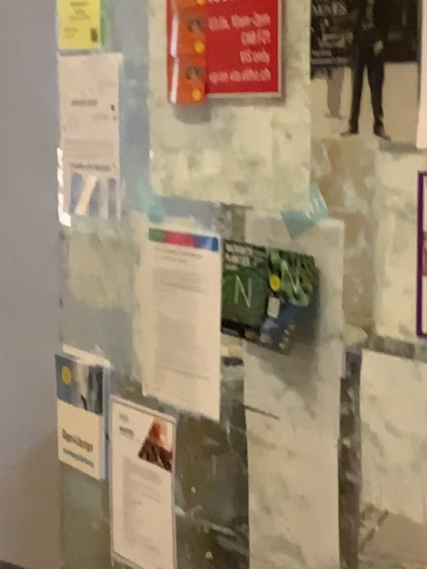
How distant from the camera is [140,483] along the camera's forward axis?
1946 mm

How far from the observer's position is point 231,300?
1.66 m

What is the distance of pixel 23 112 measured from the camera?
2.58 m

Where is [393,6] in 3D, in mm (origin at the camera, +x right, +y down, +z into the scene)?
(228, -352, 1337)

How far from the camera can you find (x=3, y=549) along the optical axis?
9.10 ft

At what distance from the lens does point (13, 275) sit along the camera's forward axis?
8.65 ft

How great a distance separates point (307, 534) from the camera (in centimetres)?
162

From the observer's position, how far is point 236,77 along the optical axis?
5.31 ft

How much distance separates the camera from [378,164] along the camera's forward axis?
4.55ft

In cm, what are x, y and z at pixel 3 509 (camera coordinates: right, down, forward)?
(-51, 55, 275)

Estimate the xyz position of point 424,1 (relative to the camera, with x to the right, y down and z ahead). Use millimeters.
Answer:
(258, -346, 1288)

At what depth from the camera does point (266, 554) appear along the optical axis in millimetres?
1709
